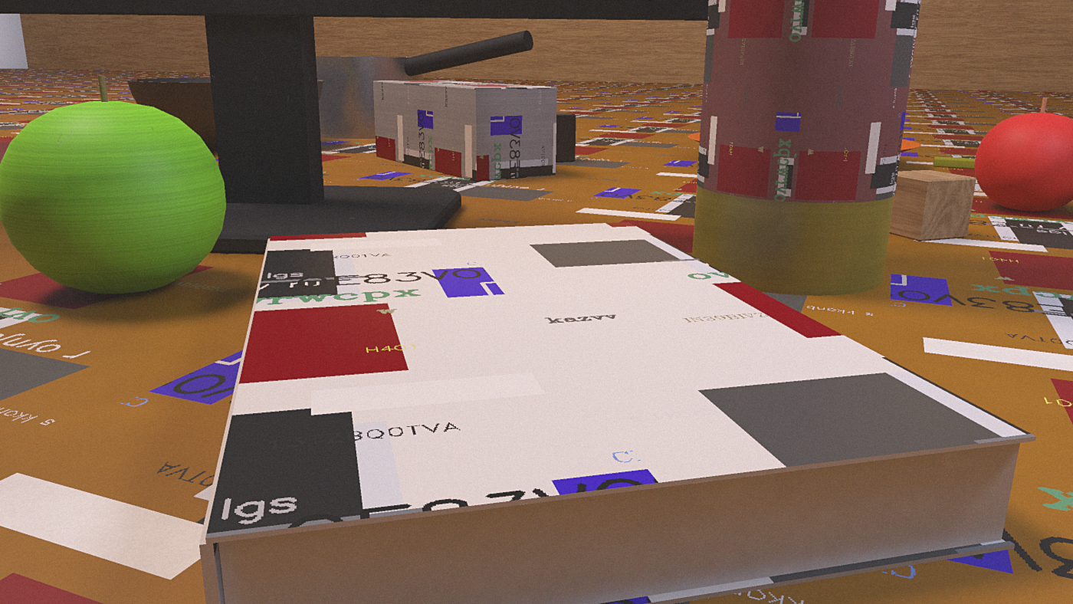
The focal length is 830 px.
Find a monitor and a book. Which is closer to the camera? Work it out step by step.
Monitor: pixel (286, 105), depth ≈ 48.3 cm
Book: pixel (572, 431), depth ≈ 16.5 cm
Depths: 16.5 < 48.3
Closer to the camera: book
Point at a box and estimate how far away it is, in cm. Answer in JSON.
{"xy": [467, 127], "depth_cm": 66.6}
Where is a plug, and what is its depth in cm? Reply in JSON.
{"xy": [953, 162], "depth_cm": 79.1}
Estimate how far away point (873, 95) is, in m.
0.335
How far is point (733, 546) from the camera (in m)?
0.156
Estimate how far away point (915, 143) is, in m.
0.795
